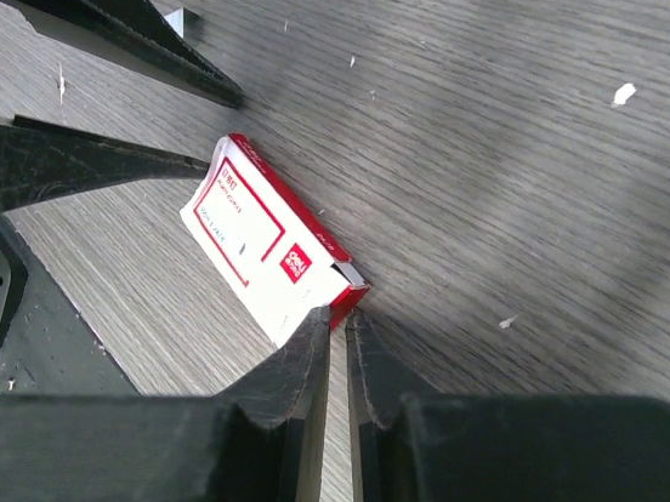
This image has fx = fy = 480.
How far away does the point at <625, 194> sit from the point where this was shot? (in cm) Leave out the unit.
10.9

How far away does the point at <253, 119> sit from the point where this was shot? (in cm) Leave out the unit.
18.1

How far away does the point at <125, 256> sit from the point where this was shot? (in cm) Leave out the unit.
23.1

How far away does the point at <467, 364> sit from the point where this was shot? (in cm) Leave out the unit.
13.1

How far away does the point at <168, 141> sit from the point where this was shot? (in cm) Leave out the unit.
21.2

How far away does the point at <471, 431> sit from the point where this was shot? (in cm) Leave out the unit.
3.3

